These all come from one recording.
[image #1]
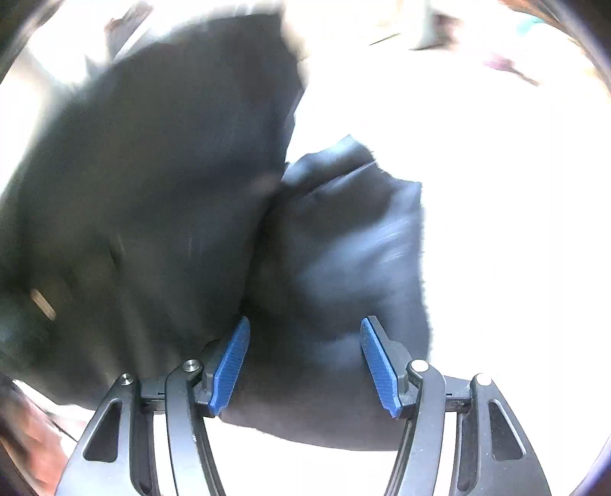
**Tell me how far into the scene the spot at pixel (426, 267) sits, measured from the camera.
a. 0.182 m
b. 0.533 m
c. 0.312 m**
a

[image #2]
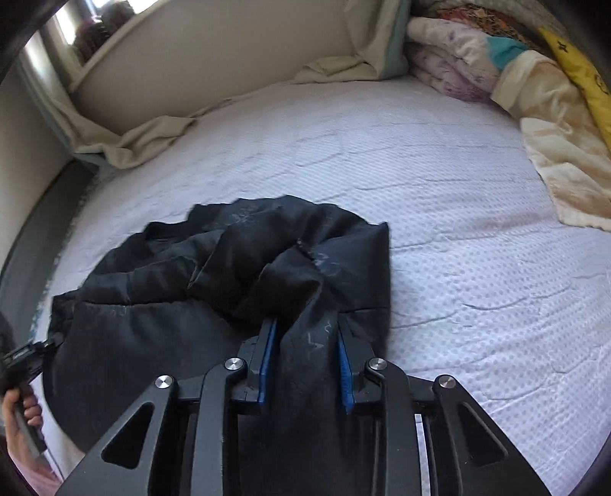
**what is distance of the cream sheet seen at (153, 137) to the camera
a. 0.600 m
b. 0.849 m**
a

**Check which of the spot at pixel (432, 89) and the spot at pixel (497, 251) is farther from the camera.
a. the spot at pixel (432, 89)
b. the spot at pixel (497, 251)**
a

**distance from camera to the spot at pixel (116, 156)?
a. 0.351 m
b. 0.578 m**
b

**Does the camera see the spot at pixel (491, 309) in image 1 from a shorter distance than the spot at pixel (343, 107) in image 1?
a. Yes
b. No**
a

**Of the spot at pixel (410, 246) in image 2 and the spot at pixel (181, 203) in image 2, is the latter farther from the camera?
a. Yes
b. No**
a

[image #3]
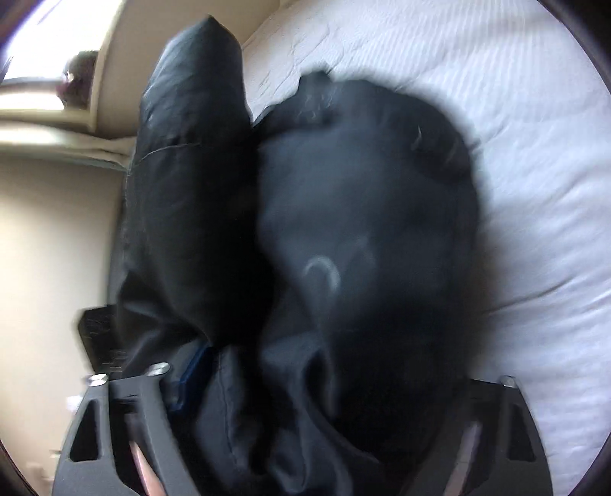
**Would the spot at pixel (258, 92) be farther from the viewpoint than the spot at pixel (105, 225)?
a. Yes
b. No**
b

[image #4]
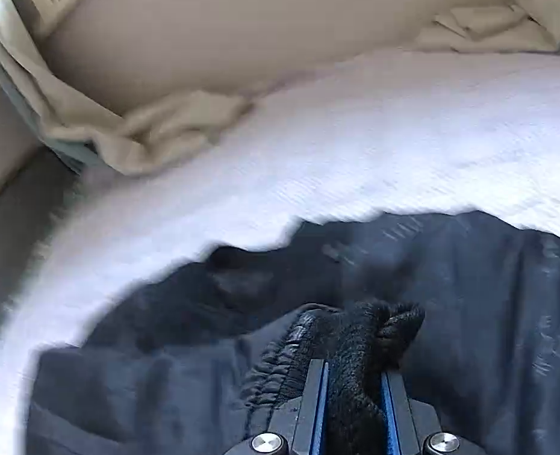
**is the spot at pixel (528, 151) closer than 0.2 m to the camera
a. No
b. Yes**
a

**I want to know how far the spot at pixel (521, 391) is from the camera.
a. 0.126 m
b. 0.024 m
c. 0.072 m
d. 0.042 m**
a

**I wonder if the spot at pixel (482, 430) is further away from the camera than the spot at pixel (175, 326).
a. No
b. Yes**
a

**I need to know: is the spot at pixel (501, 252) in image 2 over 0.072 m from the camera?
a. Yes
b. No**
a

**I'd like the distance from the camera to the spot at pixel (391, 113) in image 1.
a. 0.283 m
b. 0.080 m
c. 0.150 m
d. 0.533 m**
a

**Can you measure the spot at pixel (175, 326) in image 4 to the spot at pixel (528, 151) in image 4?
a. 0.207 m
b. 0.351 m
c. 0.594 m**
b

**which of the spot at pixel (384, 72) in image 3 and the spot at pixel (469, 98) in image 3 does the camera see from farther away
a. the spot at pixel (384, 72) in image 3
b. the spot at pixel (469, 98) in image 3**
a

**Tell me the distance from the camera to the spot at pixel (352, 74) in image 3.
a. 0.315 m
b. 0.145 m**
b

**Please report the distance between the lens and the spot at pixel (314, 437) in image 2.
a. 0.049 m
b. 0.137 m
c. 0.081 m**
c

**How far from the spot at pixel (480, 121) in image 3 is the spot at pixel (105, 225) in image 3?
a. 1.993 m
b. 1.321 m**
b

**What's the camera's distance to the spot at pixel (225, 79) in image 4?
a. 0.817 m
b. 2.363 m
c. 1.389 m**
a

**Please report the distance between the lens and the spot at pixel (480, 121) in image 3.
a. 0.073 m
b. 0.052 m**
a

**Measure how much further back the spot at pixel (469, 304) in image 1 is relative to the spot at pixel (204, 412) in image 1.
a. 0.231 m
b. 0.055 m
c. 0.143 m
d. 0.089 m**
d

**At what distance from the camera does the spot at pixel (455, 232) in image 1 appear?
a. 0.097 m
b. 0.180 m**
b

